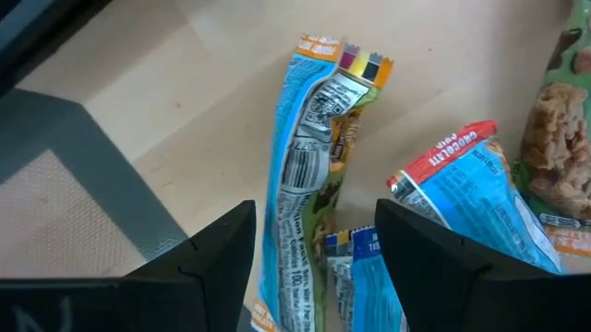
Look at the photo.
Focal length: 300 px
Operator question: is the red-ended bar located at (462, 180) on the right of the gripper?
Answer: Yes
Up or down, and how much, to bring the fingers in line with the red-ended bar located at (462, 180) in the wrist camera picture? In cm, please.
Answer: Moving 1.5 cm up aligns it.
